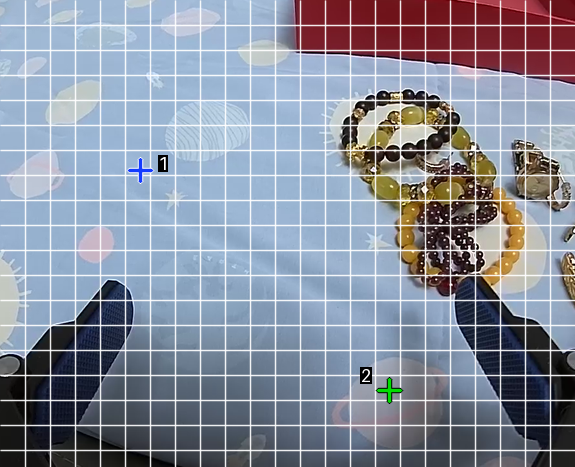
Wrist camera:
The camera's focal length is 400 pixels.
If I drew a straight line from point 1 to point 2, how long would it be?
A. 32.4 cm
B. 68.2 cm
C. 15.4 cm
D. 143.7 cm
C.

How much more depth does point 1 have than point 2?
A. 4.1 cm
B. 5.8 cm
B.

